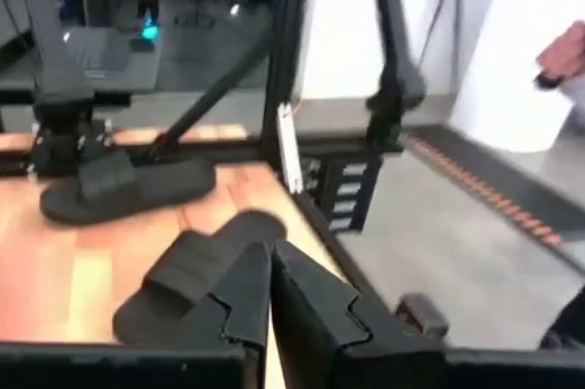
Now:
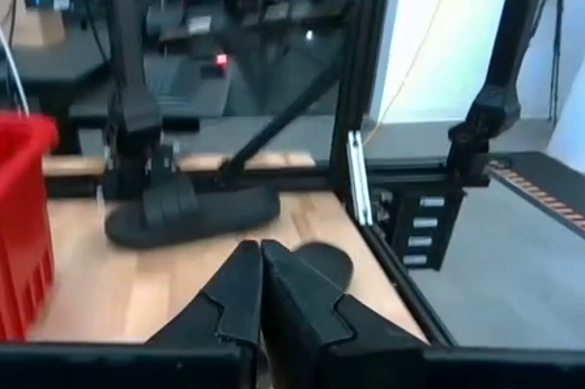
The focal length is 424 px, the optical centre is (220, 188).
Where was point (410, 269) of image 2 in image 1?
[337, 233]
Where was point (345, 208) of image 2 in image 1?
[277, 177]
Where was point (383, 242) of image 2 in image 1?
[315, 209]
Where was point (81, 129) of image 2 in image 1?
[2, 105]
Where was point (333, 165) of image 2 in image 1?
[264, 137]
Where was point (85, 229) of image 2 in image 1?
[18, 208]
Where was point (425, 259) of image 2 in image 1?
[349, 222]
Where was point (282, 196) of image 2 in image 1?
[218, 168]
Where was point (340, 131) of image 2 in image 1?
[271, 103]
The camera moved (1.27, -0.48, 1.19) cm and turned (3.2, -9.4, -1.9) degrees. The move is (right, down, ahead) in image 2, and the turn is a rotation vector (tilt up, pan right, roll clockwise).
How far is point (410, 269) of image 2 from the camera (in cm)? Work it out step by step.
Match in image 1: (337, 233)
Lens distortion: small
Corrected for the turn = (337, 233) rotated by (-3.2, 9.4, 1.9) degrees = (415, 266)
Parallax in x = 415 - 410 = 5 px, too small to triangulate
Depth ≈ 84.3 cm
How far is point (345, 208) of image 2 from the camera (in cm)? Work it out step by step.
Match in image 1: (277, 177)
Lens distortion: small
Corrected for the turn = (277, 177) rotated by (-3.2, 9.4, 1.9) degrees = (350, 204)
Parallax in x = 350 - 345 = 5 px, too small to triangulate
Depth ≈ 72.3 cm
